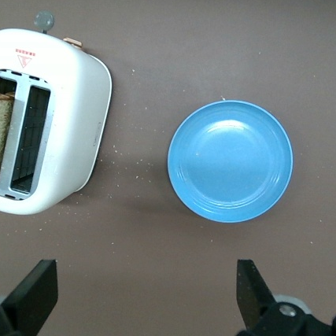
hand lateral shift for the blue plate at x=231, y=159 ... right 12 centimeters
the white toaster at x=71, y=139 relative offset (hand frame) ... left 11 centimeters, then up 6 centimeters, then forward 21 centimeters
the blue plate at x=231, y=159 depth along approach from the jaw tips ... 34 centimeters
